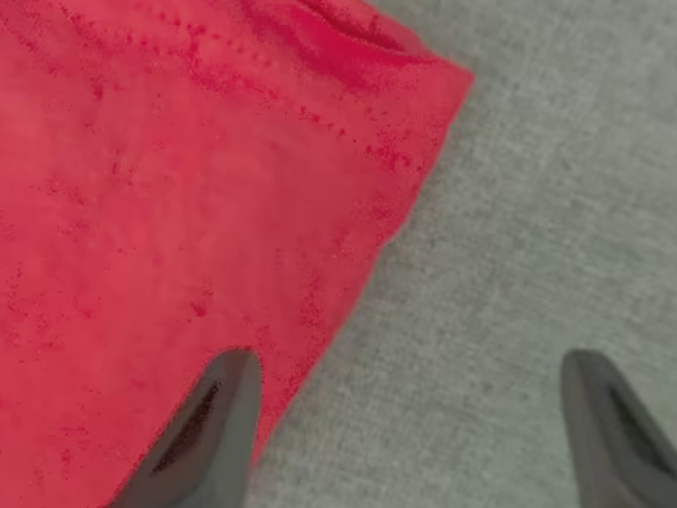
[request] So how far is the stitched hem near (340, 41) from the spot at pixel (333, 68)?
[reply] ~0.005m
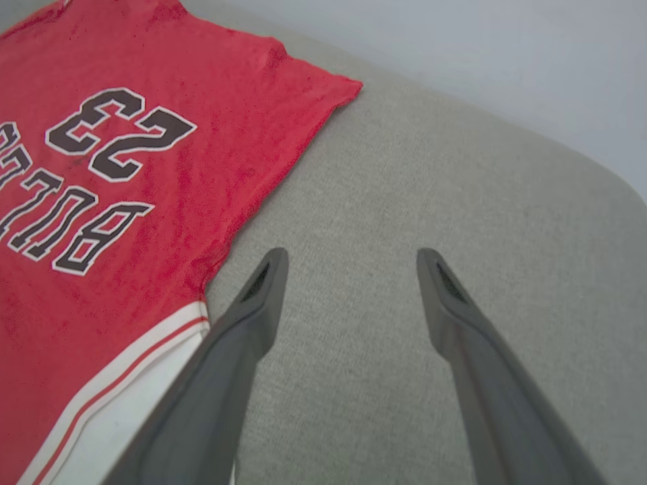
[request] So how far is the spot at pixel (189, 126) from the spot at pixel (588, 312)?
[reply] ~0.384m
